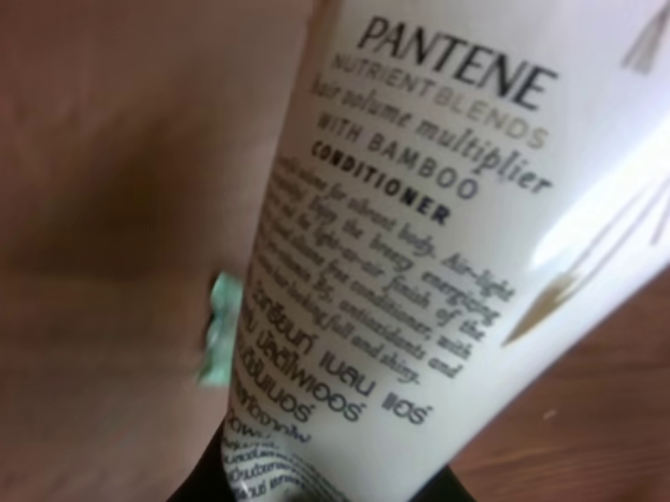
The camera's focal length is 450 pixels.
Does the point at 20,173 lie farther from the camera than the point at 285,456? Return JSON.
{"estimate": true}
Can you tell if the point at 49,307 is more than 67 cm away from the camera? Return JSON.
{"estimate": false}
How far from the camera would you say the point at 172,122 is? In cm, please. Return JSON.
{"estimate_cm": 32.9}
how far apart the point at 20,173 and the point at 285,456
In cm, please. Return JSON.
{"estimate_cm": 33.8}
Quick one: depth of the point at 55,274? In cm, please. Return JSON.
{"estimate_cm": 32.5}
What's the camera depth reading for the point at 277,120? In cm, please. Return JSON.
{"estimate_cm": 34.8}
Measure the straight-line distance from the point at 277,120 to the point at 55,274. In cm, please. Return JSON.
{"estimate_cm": 20.2}
